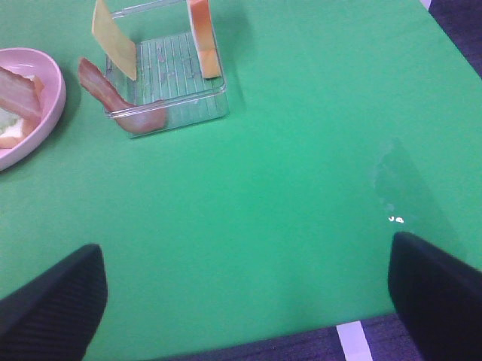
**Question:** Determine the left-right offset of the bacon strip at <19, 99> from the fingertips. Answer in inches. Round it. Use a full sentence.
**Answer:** The TCP must translate sideways to align with the bacon strip at <19, 99>, by 10 inches left.

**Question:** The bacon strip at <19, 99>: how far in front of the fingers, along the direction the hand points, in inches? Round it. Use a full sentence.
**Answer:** The forward distance from the fingertips along the gripper's pointing direction to the bacon strip at <19, 99> is 14 inches.

